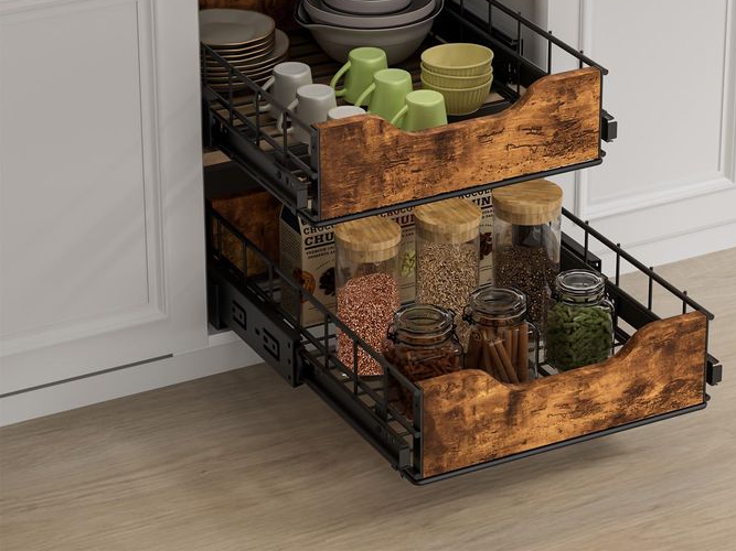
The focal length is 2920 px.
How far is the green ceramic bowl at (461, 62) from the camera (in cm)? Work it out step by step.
Endpoints: (420, 59), (493, 59)
Physical span: about 11.1 cm
Span in pixels = 493 - 420 = 73 px
Depth = focal length * physical span / span in pixels = 2920 * 11.1 / 73 = 444.0 cm
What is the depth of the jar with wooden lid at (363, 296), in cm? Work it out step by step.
Endpoints: (368, 216), (367, 377)
Physical span: about 22.9 cm
Span in pixels = sqrt((368 - 367)^2 + (377 - 216)^2) = 161 px
Depth = focal length * physical span / span in pixels = 2920 * 22.9 / 161 = 415.3 cm
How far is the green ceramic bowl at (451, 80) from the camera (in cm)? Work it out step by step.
Endpoints: (420, 79), (492, 79)
Physical span: about 10.9 cm
Span in pixels = 492 - 420 = 72 px
Depth = focal length * physical span / span in pixels = 2920 * 10.9 / 72 = 442.1 cm
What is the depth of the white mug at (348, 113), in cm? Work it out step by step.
Endpoints: (327, 118), (365, 110)
Physical span: about 5.3 cm
Span in pixels = sqrt((365 - 327)^2 + (118 - 110)^2) = 39 px
Depth = focal length * physical span / span in pixels = 2920 * 5.3 / 39 = 396.8 cm
